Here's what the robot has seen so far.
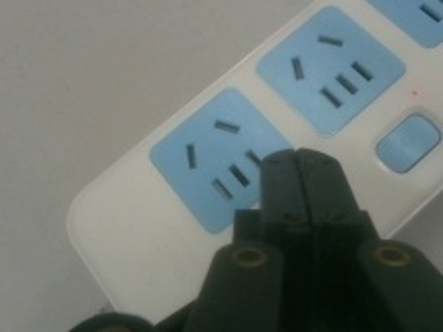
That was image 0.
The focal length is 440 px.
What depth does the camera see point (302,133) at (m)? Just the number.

0.13

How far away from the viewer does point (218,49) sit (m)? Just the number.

0.18

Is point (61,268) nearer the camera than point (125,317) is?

No

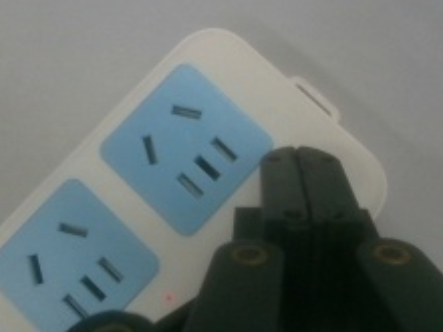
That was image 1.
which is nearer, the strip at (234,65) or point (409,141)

strip at (234,65)

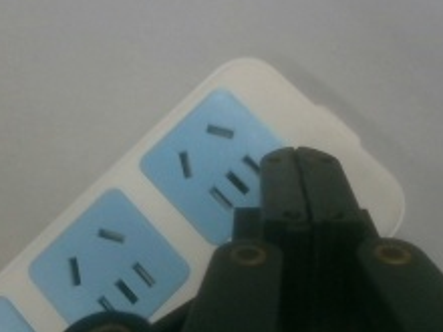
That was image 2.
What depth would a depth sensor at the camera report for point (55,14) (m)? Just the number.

0.18

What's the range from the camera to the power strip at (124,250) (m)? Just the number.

0.12

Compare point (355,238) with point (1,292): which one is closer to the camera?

point (355,238)

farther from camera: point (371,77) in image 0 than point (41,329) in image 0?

No

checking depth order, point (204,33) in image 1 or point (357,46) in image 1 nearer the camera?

point (204,33) in image 1

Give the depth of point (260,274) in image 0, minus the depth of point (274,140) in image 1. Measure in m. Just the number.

-0.05

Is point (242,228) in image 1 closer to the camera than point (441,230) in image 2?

Yes

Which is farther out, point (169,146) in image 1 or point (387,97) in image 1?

point (387,97) in image 1

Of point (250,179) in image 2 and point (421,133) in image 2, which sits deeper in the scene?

point (421,133) in image 2

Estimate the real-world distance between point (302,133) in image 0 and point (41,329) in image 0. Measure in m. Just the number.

0.11

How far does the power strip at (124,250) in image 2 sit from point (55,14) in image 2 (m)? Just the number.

0.11

